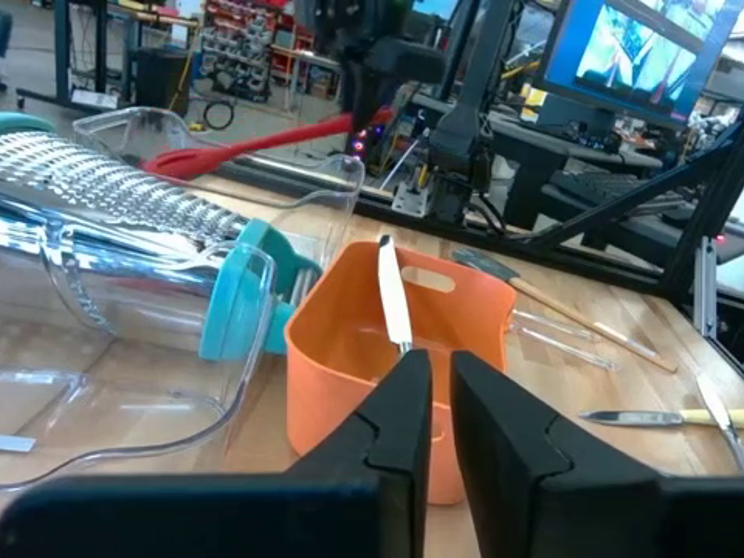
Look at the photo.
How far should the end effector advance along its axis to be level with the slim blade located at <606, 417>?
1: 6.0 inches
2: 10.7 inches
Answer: 2: 10.7 inches
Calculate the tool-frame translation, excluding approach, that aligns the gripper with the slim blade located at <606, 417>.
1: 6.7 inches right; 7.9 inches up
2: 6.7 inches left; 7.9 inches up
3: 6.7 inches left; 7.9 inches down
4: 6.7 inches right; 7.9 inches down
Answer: 4: 6.7 inches right; 7.9 inches down
